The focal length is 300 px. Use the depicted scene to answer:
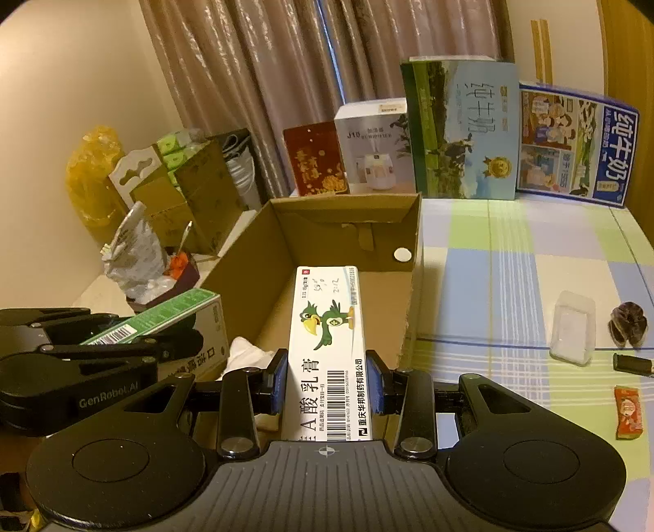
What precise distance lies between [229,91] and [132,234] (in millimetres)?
987

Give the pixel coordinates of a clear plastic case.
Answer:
[572,334]

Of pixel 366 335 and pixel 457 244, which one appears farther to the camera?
pixel 457 244

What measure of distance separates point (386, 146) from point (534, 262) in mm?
325

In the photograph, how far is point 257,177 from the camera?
1.618 meters

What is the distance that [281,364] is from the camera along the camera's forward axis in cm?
12.2

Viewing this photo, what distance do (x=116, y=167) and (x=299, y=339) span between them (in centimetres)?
143.3

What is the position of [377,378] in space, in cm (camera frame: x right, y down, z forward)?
(1.9, 3.5, 10.8)

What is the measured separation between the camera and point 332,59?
1.130 metres

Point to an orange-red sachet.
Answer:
[628,411]

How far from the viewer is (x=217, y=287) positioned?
33.3 cm

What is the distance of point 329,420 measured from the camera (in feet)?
0.381

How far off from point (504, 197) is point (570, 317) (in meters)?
0.294

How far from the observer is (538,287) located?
0.357 m

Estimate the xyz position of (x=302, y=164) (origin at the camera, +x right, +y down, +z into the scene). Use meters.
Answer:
(-0.047, -0.242, 0.589)

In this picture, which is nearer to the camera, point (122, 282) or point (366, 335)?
point (366, 335)

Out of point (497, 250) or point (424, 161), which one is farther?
point (424, 161)

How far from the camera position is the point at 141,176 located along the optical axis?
120.4 cm

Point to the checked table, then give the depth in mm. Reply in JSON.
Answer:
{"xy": [511, 266], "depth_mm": 397}

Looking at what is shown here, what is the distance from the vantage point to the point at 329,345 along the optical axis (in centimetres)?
13.8
